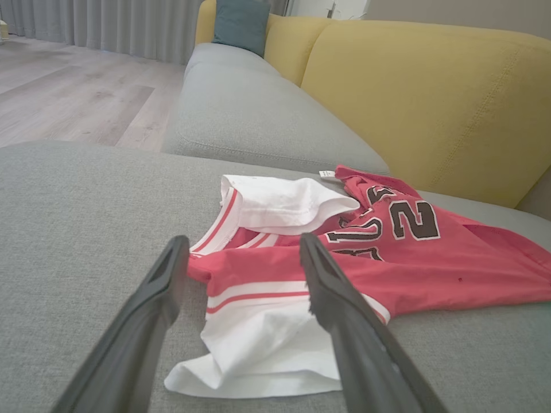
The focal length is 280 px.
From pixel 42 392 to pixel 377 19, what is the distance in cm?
190.8

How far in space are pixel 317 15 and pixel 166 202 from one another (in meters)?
2.55

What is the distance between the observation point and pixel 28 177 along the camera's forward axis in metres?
0.27

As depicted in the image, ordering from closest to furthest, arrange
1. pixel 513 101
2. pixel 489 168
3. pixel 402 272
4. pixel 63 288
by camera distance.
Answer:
pixel 63 288, pixel 402 272, pixel 513 101, pixel 489 168

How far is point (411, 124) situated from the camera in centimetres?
75.5

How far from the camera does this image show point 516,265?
0.33 meters

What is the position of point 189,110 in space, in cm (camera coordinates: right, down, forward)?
(-21.5, -24.1, 69.0)

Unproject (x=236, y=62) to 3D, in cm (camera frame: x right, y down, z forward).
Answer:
(-21.2, -77.1, 151.0)

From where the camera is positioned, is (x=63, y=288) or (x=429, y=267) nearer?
(x=63, y=288)

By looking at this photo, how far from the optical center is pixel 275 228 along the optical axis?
253 millimetres

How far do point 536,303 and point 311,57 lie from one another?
4.765 feet

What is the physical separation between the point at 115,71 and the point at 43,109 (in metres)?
1.16

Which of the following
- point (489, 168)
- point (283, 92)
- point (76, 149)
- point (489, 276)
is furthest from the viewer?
point (283, 92)

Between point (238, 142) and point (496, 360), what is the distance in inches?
20.37

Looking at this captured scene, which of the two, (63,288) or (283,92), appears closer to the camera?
(63,288)

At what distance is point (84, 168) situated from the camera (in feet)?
1.03

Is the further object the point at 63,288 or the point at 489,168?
the point at 489,168

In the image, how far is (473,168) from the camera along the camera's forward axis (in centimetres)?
66.4

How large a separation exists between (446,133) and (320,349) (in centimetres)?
64.1

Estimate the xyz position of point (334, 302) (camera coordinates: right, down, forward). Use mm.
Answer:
(16, 26, 78)

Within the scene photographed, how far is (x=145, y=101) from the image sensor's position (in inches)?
69.50

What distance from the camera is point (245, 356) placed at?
163mm

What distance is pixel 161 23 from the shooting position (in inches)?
117.67
